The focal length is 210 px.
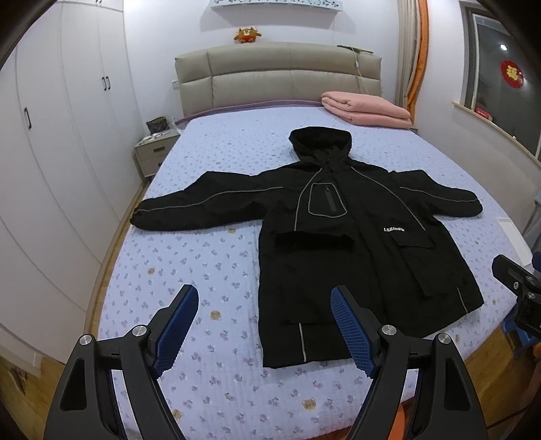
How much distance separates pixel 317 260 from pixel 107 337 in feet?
1.661

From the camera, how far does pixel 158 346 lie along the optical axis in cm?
6.5

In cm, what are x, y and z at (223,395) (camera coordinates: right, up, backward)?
(-7.2, -27.6, -26.0)

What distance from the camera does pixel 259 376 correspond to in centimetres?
28.7

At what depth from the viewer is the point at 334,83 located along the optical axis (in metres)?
1.475

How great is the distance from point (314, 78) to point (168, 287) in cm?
191.5

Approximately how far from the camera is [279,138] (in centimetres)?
101.5

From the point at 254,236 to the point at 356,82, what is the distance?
6.466ft

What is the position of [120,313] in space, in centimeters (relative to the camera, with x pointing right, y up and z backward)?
(-33.3, -18.9, -36.1)

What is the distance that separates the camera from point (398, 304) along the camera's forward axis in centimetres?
33.0

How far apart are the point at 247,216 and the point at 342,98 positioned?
133.3cm

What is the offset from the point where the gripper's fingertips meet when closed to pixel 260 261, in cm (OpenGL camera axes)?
(-1.3, -3.0, -30.1)

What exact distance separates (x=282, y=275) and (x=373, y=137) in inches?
44.55

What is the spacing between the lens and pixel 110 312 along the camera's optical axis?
0.360 meters

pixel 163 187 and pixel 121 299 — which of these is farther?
pixel 163 187

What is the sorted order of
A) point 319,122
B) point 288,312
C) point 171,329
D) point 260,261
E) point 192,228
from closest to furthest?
point 171,329 < point 288,312 < point 260,261 < point 192,228 < point 319,122

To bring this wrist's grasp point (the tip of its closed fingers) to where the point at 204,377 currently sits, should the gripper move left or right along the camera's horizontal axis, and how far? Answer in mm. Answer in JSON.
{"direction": "left", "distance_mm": 108}

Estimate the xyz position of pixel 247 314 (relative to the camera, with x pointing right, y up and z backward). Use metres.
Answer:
(-0.037, -0.161, -0.372)

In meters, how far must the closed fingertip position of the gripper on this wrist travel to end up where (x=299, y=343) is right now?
0.241

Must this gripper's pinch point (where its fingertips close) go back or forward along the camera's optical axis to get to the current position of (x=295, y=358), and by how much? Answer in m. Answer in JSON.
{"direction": "forward", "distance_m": 0.159}

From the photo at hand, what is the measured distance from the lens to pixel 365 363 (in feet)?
0.209

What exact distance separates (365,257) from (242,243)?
290 mm

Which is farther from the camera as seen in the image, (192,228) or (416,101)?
(416,101)

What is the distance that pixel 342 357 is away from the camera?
289 millimetres

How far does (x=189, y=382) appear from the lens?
273 millimetres

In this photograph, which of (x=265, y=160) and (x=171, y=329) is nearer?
(x=171, y=329)

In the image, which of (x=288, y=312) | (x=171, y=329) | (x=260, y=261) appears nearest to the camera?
(x=171, y=329)
